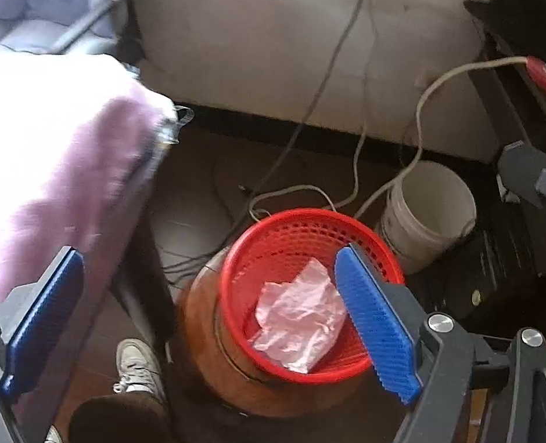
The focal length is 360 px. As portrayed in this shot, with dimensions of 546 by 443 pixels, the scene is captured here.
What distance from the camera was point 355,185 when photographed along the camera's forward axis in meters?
1.23

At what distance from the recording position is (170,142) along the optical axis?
25.9 centimetres

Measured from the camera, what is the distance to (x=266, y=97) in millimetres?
1117

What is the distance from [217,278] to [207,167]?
697mm

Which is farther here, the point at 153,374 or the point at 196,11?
the point at 196,11

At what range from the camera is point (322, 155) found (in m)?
1.28

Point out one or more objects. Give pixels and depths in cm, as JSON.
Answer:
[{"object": "white bucket", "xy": [425, 212], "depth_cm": 105.0}, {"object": "crumpled tissue", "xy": [297, 319], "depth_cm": 46.9}, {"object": "red basket", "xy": [268, 247], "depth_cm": 45.7}]

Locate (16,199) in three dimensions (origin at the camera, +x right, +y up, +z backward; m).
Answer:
(-0.142, 0.006, -0.163)

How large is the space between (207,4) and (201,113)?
0.42 m

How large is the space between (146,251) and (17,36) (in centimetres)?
82.1

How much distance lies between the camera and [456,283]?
80.5cm

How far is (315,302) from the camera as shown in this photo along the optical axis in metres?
0.47

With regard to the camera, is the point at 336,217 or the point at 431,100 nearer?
the point at 336,217

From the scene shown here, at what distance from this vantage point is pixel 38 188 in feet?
0.56

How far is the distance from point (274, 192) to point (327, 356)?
771mm

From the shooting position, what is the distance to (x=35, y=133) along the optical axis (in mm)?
189

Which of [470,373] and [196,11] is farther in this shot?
[196,11]

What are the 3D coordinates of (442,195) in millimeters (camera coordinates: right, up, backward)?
(509, 57, -983)
